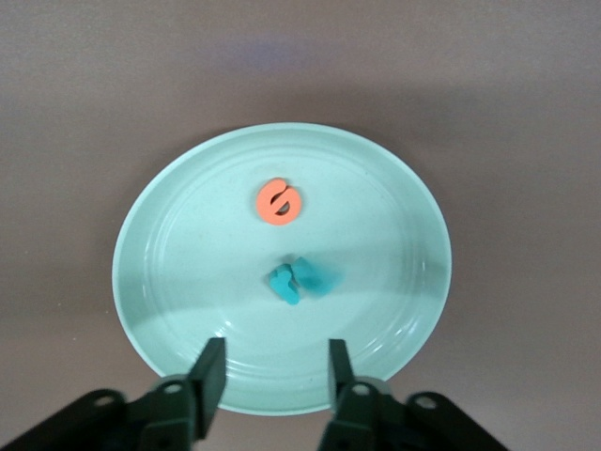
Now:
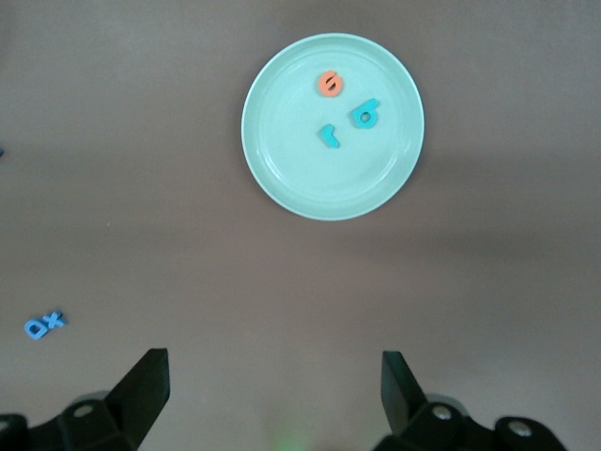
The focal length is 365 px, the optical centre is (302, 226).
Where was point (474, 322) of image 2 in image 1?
out of view
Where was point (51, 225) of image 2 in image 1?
out of view
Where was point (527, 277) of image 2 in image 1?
[587, 433]
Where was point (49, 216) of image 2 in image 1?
out of view
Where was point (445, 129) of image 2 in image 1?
[479, 254]
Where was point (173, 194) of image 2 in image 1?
[13, 387]
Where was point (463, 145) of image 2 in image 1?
[506, 274]
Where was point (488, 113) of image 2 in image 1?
[548, 226]
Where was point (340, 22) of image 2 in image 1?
[291, 86]
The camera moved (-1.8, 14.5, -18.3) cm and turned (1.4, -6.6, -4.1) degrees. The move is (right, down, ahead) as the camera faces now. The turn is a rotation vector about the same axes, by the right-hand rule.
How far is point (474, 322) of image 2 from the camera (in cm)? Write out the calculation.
Same point in image 1: out of view, so can't triangulate
Depth by eye ≈ 49.9 cm
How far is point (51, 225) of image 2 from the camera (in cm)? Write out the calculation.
Same point in image 1: out of view, so can't triangulate
Depth by eye ≈ 47.8 cm
